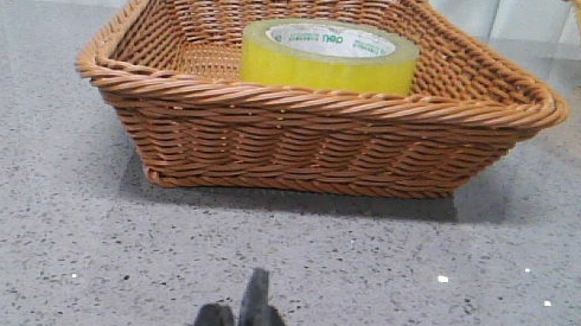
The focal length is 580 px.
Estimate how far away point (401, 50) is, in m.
0.361
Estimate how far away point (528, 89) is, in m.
0.308
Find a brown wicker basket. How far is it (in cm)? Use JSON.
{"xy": [314, 134], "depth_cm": 27.7}
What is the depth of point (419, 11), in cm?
49.2
